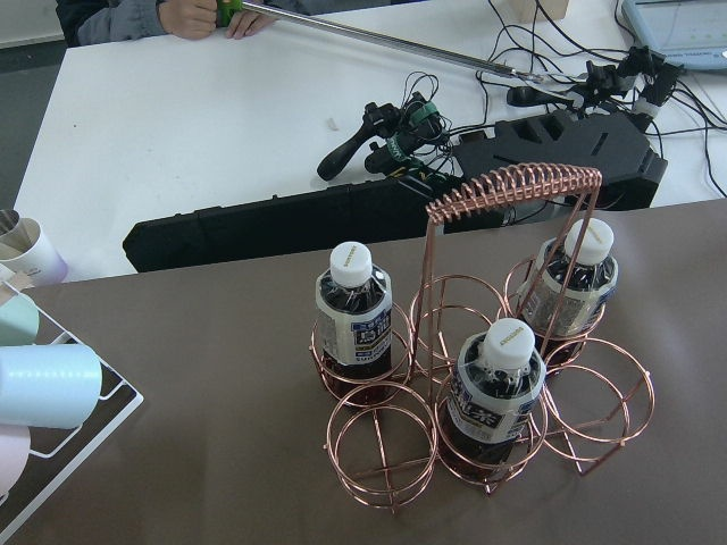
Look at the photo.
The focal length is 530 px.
[INFO] line length the surface at 524,407 to the surface at 6,443: 41 centimeters
[INFO] measured distance the surface at 542,457 to the surface at 508,478: 5 centimeters
[INFO] the surface at 470,162–the surface at 700,390 distance: 37 centimeters
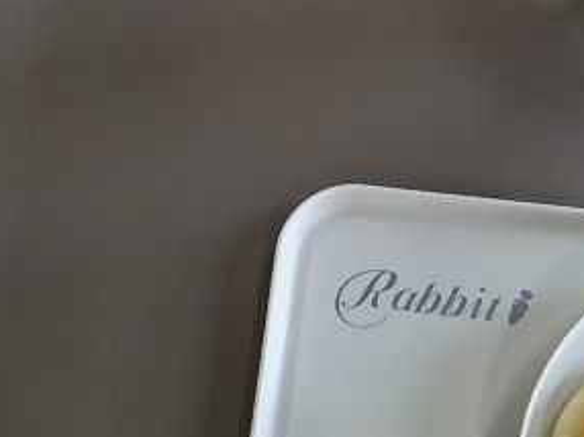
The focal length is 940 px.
[INFO] line length the surface at 272,123 to the surface at 482,52: 10 centimeters
[INFO] measured distance the surface at 190,399 to the surface at 380,3: 21 centimeters
[INFO] the surface at 509,119–the surface at 505,164 distance: 2 centimeters
